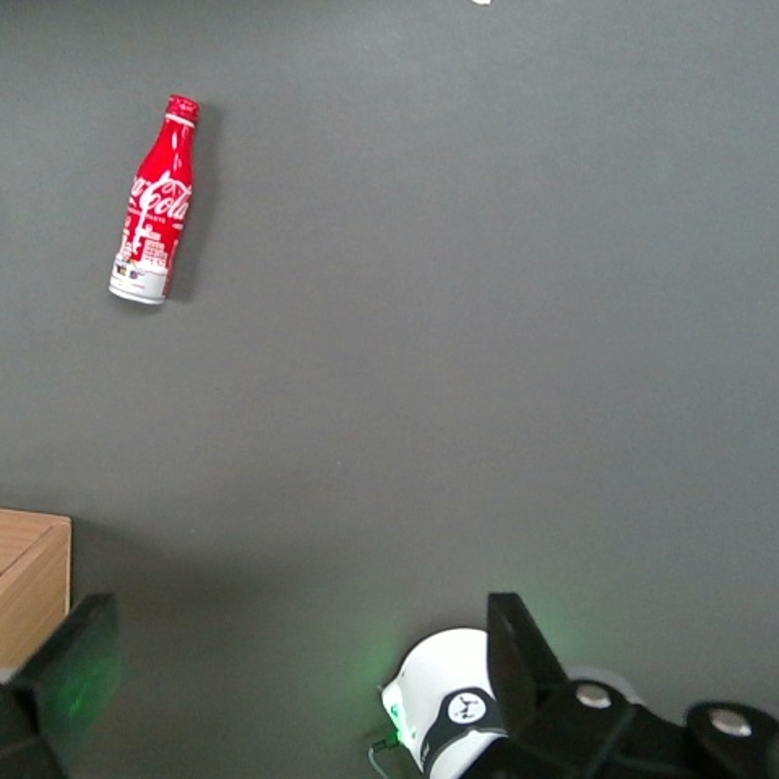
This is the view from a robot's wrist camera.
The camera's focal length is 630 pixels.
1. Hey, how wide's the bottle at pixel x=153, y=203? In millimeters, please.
52 millimeters
